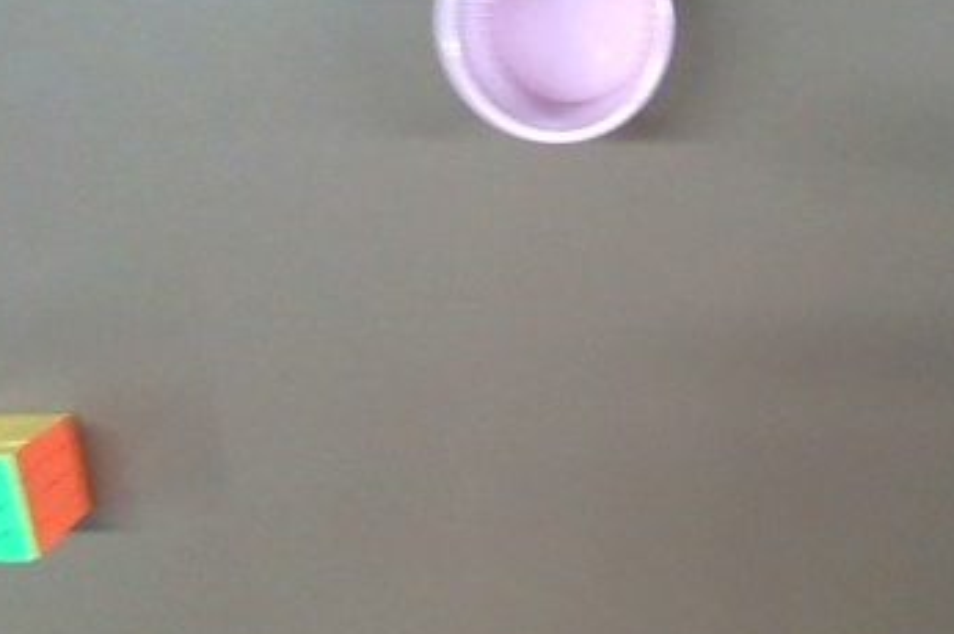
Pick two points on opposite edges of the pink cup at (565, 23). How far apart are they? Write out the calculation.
Real span ≈ 9.4 cm
Edges: (434, 23), (676, 23)
Span in the image = 676 − 434 = 242 px
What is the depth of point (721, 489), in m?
0.589
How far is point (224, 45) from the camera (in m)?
0.505
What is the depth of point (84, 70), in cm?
50.9
